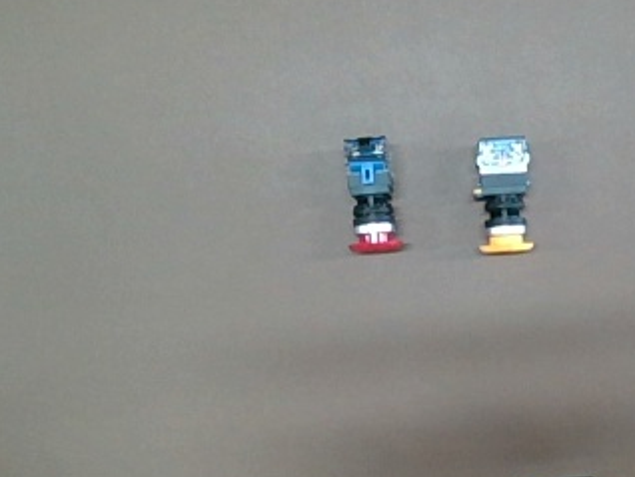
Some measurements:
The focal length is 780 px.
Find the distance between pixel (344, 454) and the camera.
23.3 inches
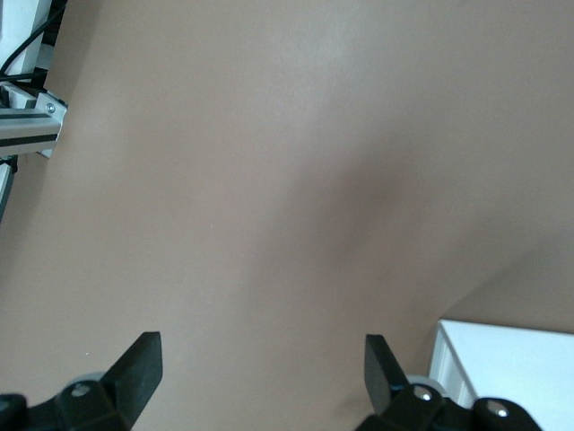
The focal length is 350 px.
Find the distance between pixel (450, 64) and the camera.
14.8 inches
